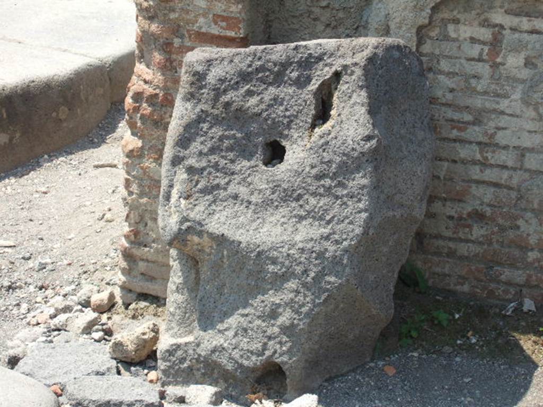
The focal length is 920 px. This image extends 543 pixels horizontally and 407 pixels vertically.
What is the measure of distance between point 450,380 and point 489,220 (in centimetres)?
74

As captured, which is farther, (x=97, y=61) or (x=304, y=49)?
(x=97, y=61)

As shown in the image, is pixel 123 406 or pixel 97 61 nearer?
pixel 123 406

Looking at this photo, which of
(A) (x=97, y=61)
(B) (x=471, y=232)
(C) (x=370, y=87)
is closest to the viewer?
(C) (x=370, y=87)

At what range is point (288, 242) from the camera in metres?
3.23

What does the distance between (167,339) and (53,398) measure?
0.48m

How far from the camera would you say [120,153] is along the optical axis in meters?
5.76

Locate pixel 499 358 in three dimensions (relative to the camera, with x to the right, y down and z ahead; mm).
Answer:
(911, 619, 3658)

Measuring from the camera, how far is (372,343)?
3543 mm

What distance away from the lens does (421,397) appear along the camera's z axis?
344 centimetres

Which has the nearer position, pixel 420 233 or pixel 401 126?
pixel 401 126

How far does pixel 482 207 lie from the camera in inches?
152

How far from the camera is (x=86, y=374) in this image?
3.60m

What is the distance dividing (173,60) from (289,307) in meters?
1.21

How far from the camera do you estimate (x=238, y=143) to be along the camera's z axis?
3365mm

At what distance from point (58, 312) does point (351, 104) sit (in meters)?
1.77

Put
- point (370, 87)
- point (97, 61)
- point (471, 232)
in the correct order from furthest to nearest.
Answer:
point (97, 61), point (471, 232), point (370, 87)

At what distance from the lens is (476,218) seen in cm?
390

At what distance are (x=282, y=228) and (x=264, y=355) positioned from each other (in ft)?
1.56

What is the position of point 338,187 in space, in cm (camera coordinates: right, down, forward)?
(23, -5, 320)

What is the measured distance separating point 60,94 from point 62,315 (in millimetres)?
1990

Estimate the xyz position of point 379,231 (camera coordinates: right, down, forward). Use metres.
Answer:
(0.38, 0.10, 3.26)

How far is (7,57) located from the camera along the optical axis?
5.82 metres
